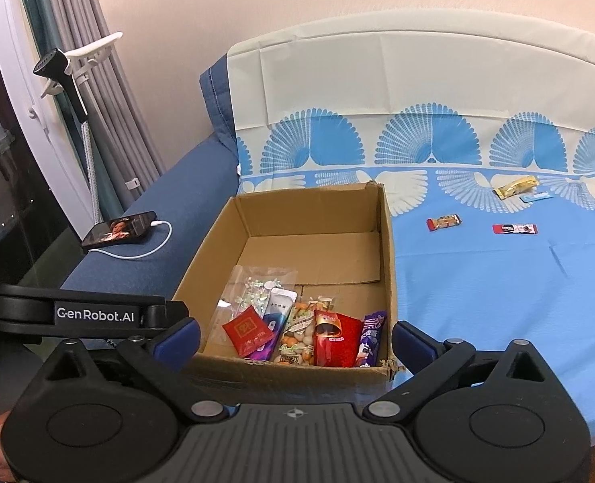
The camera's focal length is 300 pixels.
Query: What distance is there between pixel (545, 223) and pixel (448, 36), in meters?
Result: 0.492 m.
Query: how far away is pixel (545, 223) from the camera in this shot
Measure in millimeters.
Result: 480 mm.
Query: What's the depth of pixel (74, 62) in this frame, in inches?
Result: 22.0 in.
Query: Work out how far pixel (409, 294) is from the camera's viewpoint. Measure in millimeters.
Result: 459 mm.
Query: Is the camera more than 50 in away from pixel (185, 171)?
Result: No.
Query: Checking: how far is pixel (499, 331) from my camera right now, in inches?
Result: 14.0 in.
